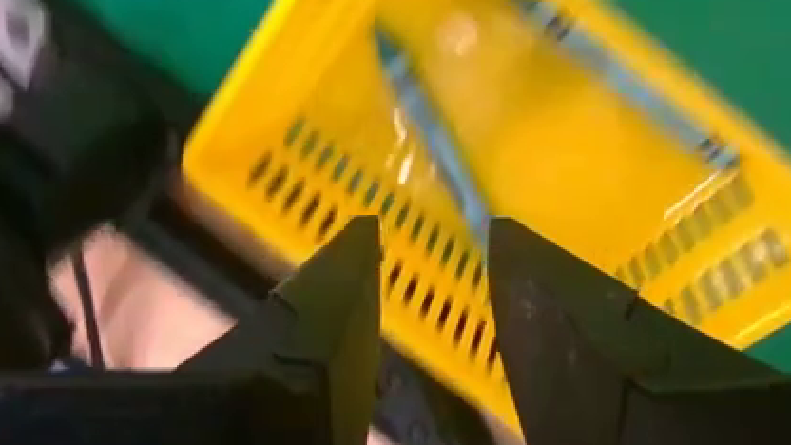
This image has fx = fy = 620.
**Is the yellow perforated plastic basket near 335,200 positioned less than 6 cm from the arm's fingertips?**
No.

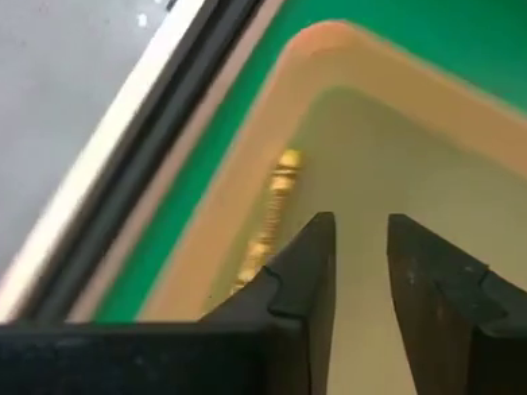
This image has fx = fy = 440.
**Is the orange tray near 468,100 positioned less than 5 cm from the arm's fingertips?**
No.

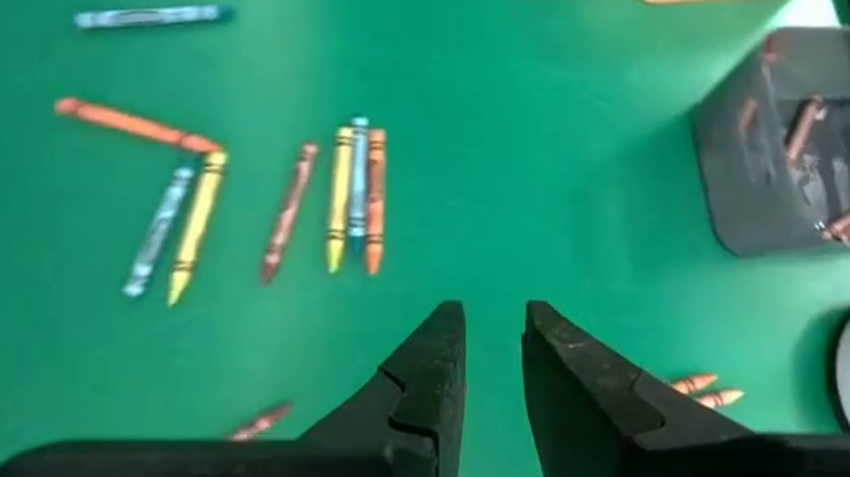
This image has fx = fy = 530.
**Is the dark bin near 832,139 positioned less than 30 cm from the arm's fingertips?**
No.

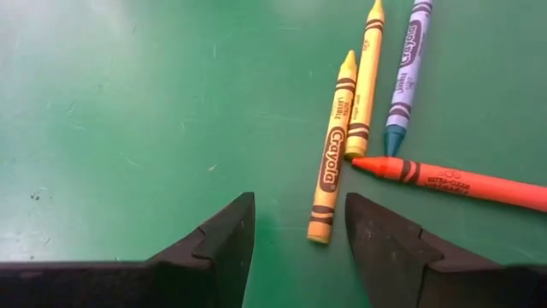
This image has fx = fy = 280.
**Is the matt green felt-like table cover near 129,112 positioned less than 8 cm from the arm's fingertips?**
No.

